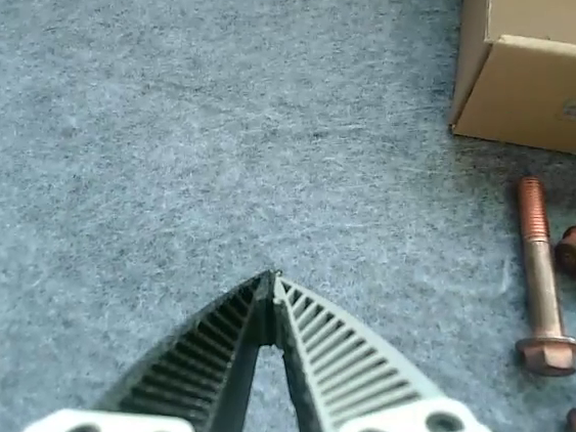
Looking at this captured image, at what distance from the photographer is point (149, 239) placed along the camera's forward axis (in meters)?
0.175

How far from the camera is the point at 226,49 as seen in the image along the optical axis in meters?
0.208

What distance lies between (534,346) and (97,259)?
0.152 meters

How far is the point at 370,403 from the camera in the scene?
0.270ft

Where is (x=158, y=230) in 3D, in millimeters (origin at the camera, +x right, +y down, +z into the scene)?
(-49, 6, 176)

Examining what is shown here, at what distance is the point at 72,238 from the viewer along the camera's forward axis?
177 mm

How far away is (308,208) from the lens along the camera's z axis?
17.6 centimetres

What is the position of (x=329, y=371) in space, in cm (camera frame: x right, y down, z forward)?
(0.8, 3.0, 9.1)

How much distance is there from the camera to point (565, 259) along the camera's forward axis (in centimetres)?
16.1

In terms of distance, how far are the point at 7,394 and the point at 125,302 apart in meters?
0.046

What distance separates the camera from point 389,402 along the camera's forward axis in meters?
0.082

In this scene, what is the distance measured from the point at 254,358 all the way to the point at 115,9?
0.188 m

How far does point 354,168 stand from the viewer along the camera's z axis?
0.181 meters

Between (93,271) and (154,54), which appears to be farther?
(154,54)

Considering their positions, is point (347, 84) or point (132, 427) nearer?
point (132, 427)

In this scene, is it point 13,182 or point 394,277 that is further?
point 13,182

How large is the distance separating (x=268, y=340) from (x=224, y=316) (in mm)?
15

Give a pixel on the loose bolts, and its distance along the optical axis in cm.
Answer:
(539, 273), 15.4 cm
